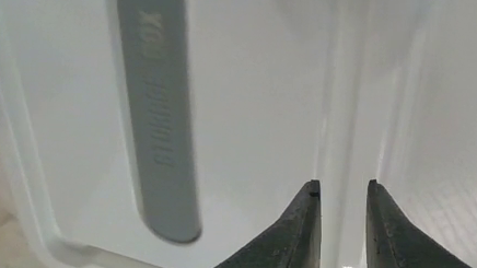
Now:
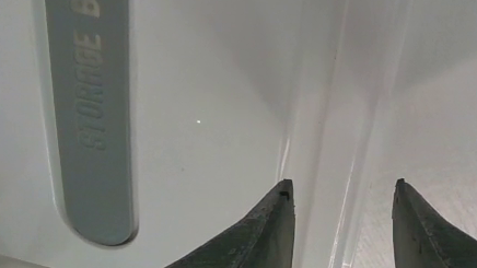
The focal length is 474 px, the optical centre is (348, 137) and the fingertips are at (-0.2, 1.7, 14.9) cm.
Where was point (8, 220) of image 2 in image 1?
[102, 223]
